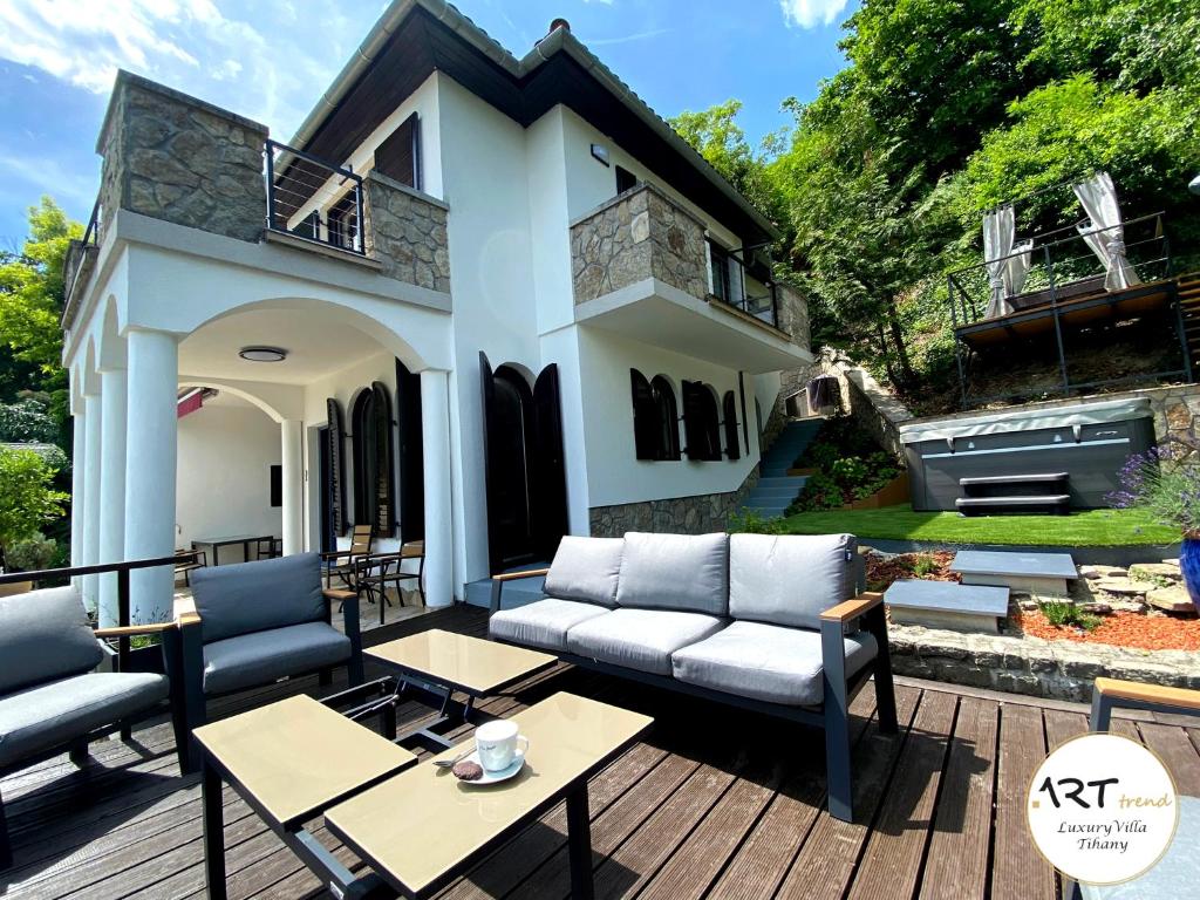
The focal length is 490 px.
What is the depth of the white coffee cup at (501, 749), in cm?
146.9
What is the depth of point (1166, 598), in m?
3.238
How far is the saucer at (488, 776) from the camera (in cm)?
145.6
